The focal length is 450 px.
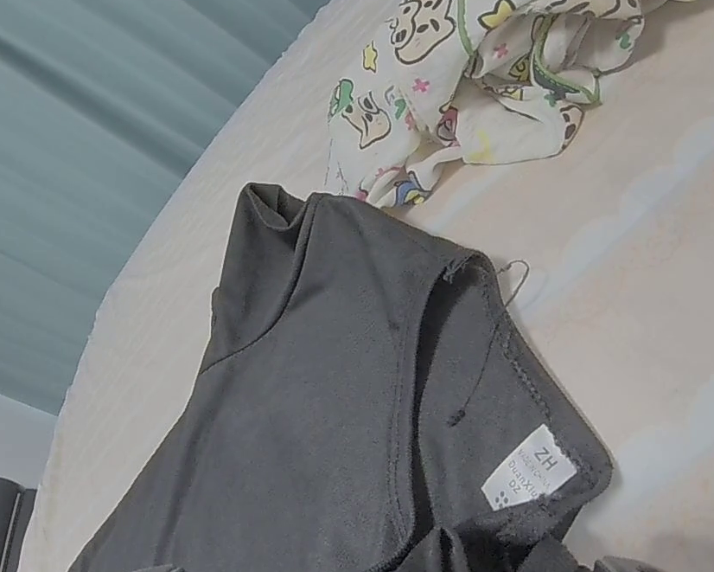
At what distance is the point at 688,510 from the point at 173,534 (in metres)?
0.313

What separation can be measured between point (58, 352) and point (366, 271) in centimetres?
240.9

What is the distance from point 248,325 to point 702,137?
0.289m

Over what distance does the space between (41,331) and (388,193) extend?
92.48 inches

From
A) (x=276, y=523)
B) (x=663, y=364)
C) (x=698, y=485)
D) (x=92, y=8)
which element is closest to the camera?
(x=698, y=485)

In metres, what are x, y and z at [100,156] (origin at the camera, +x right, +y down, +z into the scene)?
(-0.940, -0.495, 1.521)

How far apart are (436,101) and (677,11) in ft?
0.442

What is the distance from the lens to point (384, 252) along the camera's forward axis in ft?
0.712

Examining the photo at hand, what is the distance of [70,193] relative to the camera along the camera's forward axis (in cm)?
158.7

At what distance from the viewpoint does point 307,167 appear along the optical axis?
17.17 inches

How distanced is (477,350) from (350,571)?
10.2 centimetres

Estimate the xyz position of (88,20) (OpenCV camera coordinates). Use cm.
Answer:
(-86.4, -87.8, 123.9)

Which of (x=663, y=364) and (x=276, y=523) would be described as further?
(x=276, y=523)

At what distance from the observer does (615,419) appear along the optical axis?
119mm

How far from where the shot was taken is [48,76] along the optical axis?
51.76 inches

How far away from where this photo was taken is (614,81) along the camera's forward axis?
19.1 cm

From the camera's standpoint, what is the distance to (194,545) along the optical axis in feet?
0.825

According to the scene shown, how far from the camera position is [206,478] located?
0.281 m

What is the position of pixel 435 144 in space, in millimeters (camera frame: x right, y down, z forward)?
(41, -77, 237)

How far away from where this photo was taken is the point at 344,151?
29.0 cm

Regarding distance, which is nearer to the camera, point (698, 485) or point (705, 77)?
point (698, 485)

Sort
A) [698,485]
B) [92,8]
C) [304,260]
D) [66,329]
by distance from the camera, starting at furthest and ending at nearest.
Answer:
[66,329], [92,8], [304,260], [698,485]
